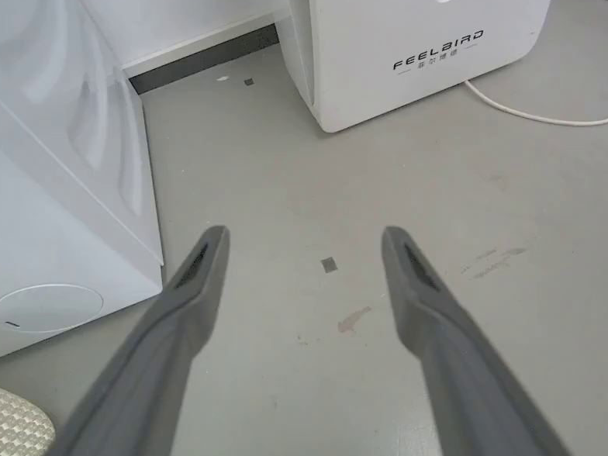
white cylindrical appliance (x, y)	No white cylindrical appliance in view.
the surface at (185, 98) / the surface at (118, 56) distance	157 millimeters.
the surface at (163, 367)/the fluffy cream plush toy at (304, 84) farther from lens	Not found.
distance from camera to the white FEELBIRD appliance at (423, 26)	499 millimeters.
the surface at (22, 12) camera distance	395 millimeters.
